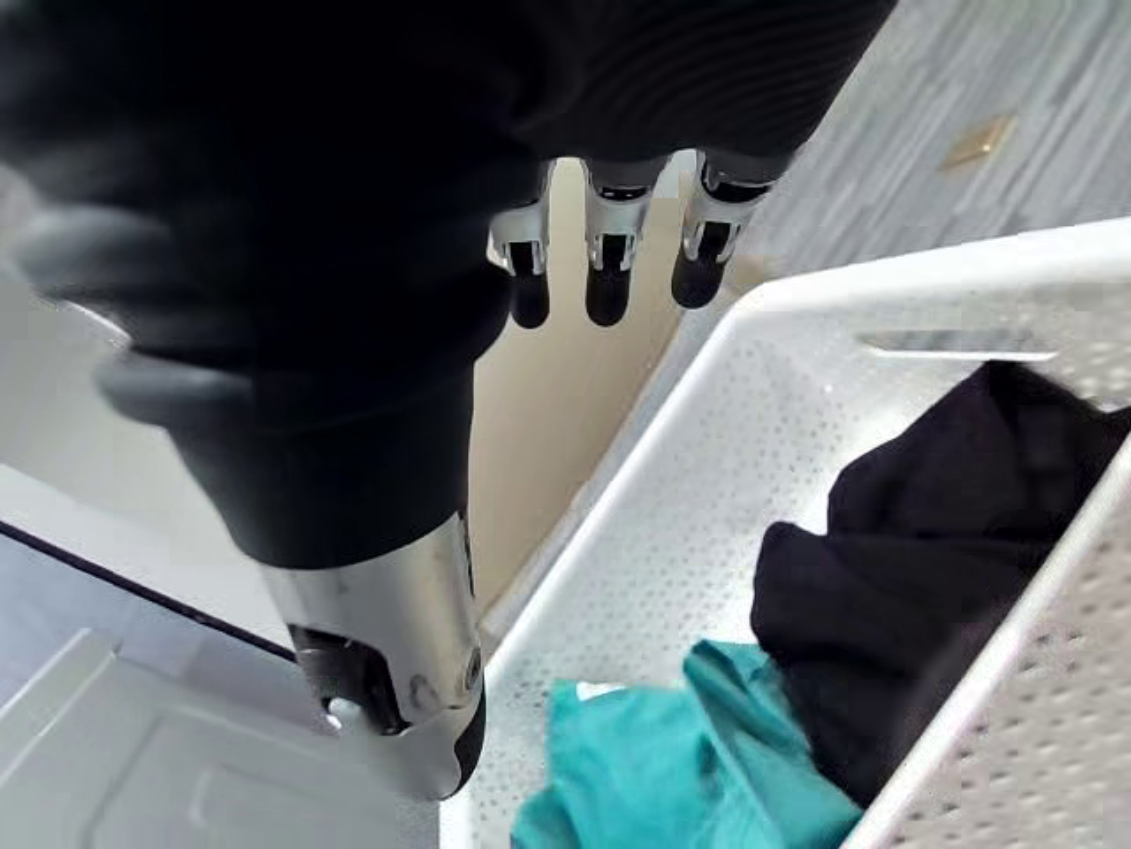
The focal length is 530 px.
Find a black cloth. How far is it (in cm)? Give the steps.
Pixel: (948, 513)
Endpoints: (793, 703), (1029, 372)
Span in pixels = √((1029 − 793)² + (703 − 372)²) = 407 px
True span ≈ 19.6 cm
Distance from the camera = focal length × true span ÷ span in pixels = 530 × 19.6 ÷ 407 = 25.5 cm
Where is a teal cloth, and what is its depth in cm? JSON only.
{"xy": [704, 764], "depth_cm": 28.5}
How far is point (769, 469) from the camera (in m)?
0.370
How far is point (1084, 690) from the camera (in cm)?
14.8
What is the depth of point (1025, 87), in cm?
100.1
